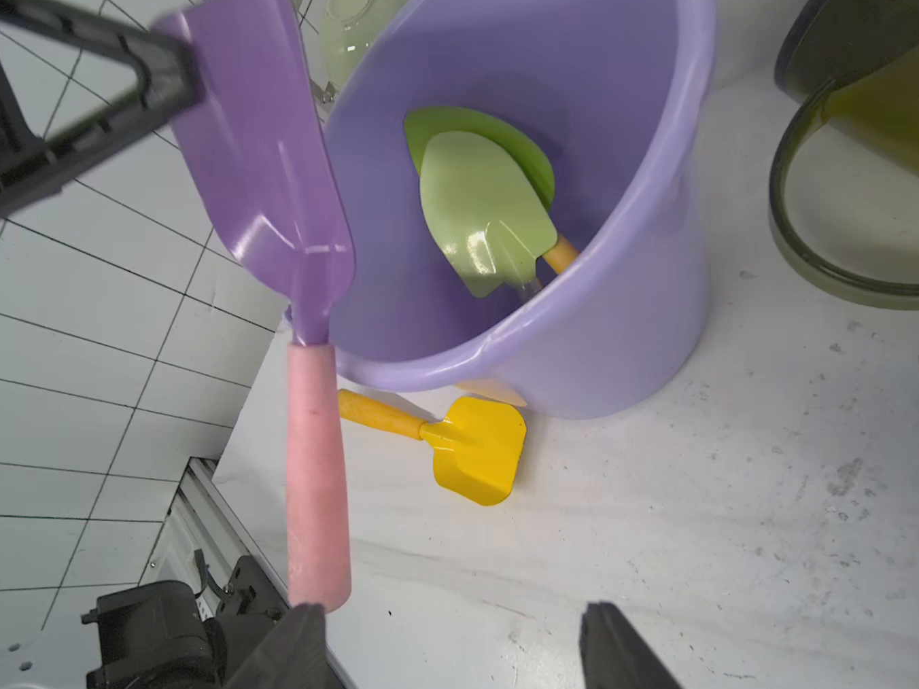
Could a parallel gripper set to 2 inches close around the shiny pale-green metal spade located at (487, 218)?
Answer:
no
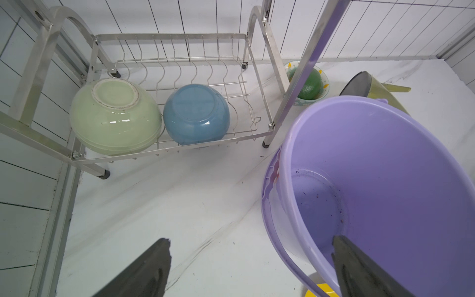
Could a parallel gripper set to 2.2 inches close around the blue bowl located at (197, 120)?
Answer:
no
